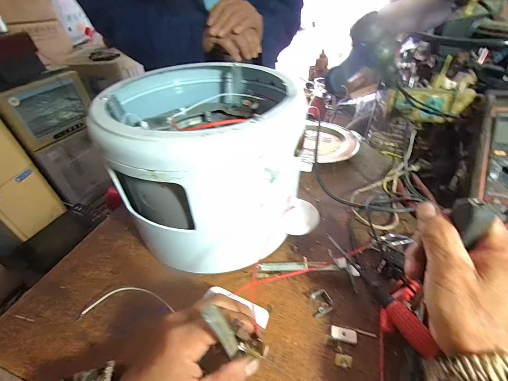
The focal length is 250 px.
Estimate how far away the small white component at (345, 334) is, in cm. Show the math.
Opposite edges: (330, 331), (357, 338)
Actual span ≈ 3.2 cm
Apparent span = √((357 - 330)² + (338 - 331)²) = 28 px
Distance = focal length × actual span / apparent span = 250 × 3.2 / 28 = 28.6 cm
